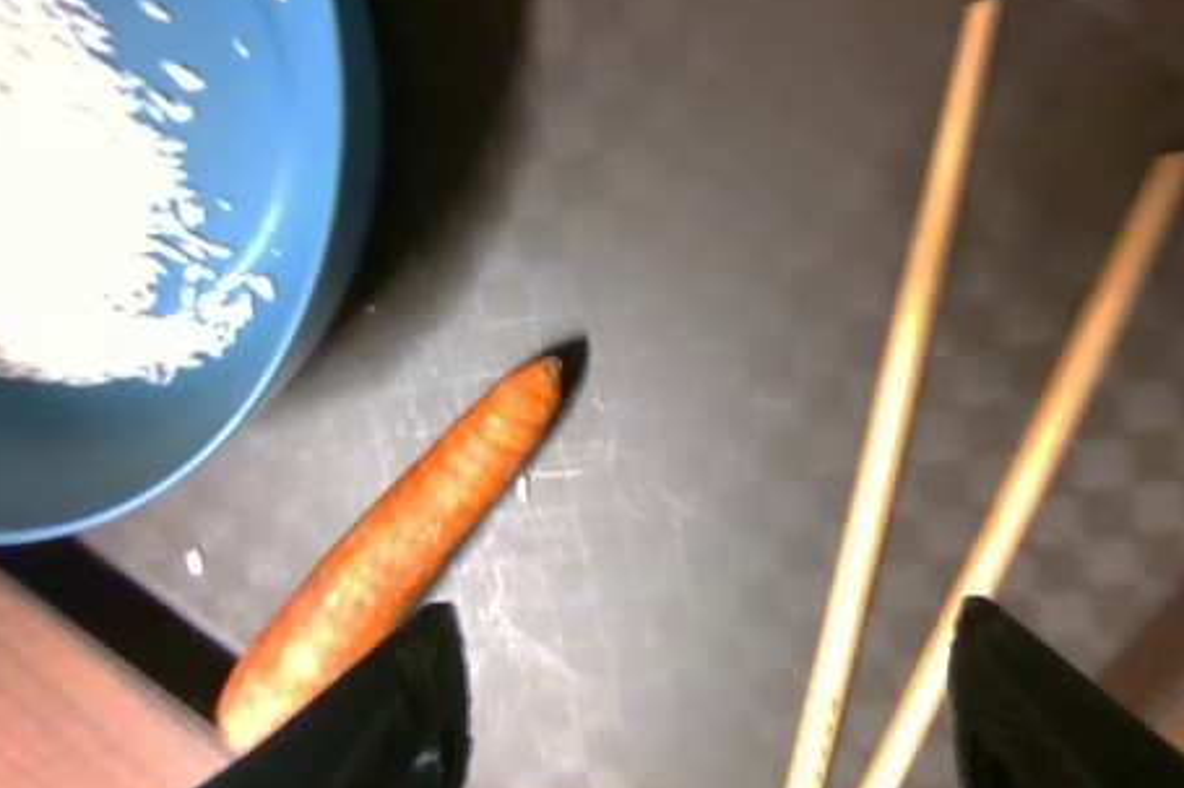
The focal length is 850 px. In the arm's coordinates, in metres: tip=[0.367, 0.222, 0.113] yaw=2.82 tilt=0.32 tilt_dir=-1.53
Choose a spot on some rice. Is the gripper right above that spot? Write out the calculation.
Rice: pixel (66, 287)
Going straight down, the gripper lands at: (778, 442)
Gap right in the picture ≈ -0.190 m
Gap up in the picture ≈ 0.038 m
Picture right, in the arm's axes = (cos(yaw), sin(yaw)) = (cos(2.82), sin(2.82)) = (-0.949, 0.316)
Picture up, in the arm's axes = (-sin(yaw), cos(yaw)) = (-0.316, -0.949)
Move = gap right × picture right + gap up × picture up = -0.190 × (-0.949, 0.316) + 0.038 × (-0.316, -0.949) = (0.168, -0.096) m
New position = tip + move = (0.367, 0.222) + (0.168, -0.096) = (0.535, 0.126) m
Distance to move = √(0.168² + (-0.096)²) = 0.193 m
Lined up (within 0.02 m)? 0.193 ≥ 0.02, so no
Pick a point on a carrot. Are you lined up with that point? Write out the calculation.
Carrot: pixel (368, 583)
Going straight down, the gripper lands at: (778, 442)
Gap right in the picture ≈ -0.099 m
Gap up in the picture ≈ -0.034 m
Picture right, in the arm's axes = (cos(yaw), sin(yaw)) = (cos(2.82), sin(2.82)) = (-0.949, 0.316)
Picture up, in the arm's axes = (-sin(yaw), cos(yaw)) = (-0.316, -0.949)
Move = gap right × picture right + gap up × picture up = -0.099 × (-0.949, 0.316) + (-0.034) × (-0.316, -0.949) = (0.105, 0.001) m
New position = tip + move = (0.367, 0.222) + (0.105, 0.001) = (0.472, 0.223) m
Distance to move = √(0.105² + 0.001²) = 0.105 m
Lined up (within 0.02 m)? 0.105 ≥ 0.02, so no
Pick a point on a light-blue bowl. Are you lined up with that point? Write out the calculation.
Light-blue bowl: pixel (32, 459)
Going straight down, the gripper lands at: (778, 442)
Gap right in the picture ≈ -0.193 m
Gap up in the picture ≈ -0.006 m
Picture right, in the arm's axes = (cos(yaw), sin(yaw)) = (cos(2.82), sin(2.82)) = (-0.949, 0.316)
Picture up, in the arm's axes = (-sin(yaw), cos(yaw)) = (-0.316, -0.949)
Move = gap right × picture right + gap up × picture up = -0.193 × (-0.949, 0.316) + (-0.006) × (-0.316, -0.949) = (0.185, -0.055) m
New position = tip + move = (0.367, 0.222) + (0.185, -0.055) = (0.552, 0.167) m
Distance to move = √(0.185² + (-0.055)²) = 0.193 m
Lined up (within 0.02 m)? 0.193 ≥ 0.02, so no
